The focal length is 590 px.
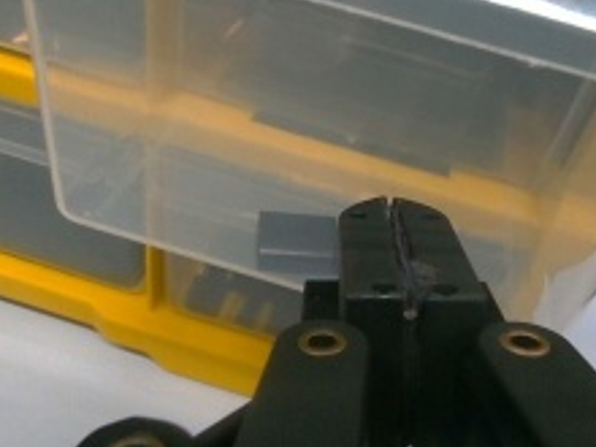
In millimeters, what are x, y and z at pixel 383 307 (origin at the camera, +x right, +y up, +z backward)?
(12, -11, -80)

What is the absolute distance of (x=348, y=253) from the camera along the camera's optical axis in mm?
93

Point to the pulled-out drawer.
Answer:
(407, 69)

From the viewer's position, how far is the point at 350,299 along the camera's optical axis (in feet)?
0.264

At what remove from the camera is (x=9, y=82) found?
183 millimetres

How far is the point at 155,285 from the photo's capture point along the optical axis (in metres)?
0.228

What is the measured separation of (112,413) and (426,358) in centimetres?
18.3

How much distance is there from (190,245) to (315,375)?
101mm

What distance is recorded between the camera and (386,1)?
0.329 feet

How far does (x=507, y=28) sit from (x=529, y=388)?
2.47 inches

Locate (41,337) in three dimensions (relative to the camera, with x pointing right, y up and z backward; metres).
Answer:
(-0.106, -0.047, -0.250)

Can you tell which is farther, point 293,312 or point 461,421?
point 293,312

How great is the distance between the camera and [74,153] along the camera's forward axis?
15.6 cm

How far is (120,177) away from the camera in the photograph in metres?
0.161

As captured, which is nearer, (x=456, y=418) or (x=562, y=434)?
(x=562, y=434)

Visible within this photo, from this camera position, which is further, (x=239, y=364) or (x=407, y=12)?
(x=239, y=364)

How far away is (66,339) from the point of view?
251mm
